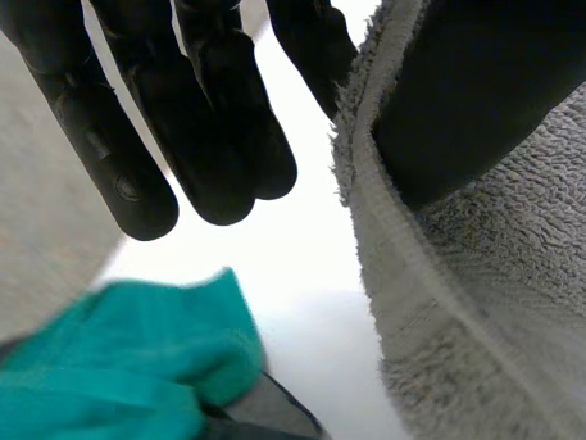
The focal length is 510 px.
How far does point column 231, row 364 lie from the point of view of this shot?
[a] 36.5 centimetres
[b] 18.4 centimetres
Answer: a
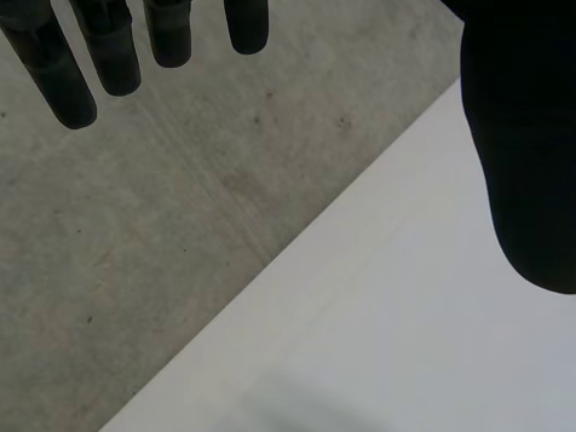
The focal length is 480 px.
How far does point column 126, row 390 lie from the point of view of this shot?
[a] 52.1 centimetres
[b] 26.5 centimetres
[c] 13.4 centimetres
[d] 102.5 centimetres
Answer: a
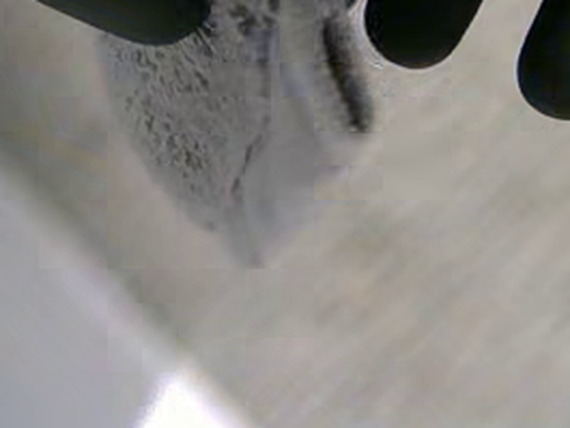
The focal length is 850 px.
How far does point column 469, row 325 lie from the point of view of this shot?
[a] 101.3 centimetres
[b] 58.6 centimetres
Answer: b
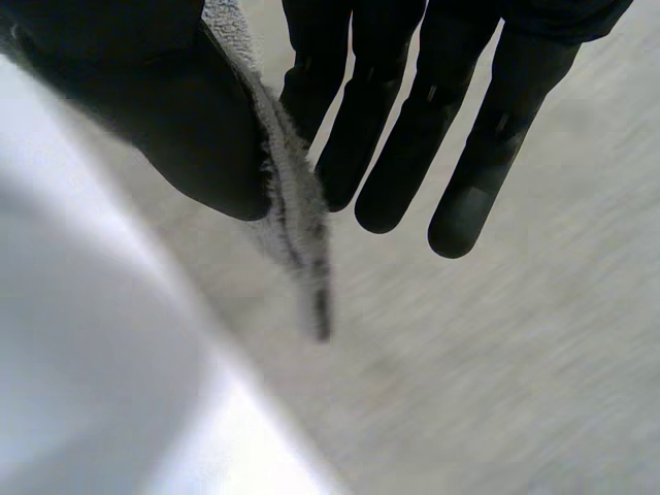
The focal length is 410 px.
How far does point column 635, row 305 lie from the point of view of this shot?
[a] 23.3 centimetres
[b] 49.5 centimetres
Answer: b
